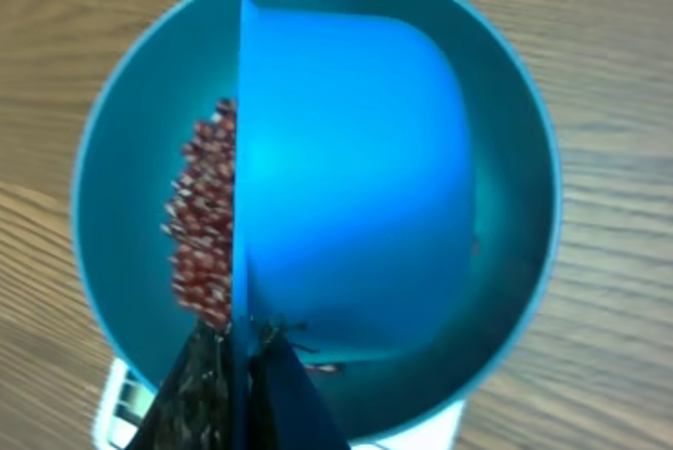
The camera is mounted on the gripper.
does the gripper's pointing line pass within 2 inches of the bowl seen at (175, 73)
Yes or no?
Yes
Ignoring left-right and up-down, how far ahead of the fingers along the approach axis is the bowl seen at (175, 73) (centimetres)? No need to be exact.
Roughly 17 centimetres
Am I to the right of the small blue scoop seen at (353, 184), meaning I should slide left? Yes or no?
No
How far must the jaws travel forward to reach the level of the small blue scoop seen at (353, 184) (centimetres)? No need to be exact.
Roughly 2 centimetres
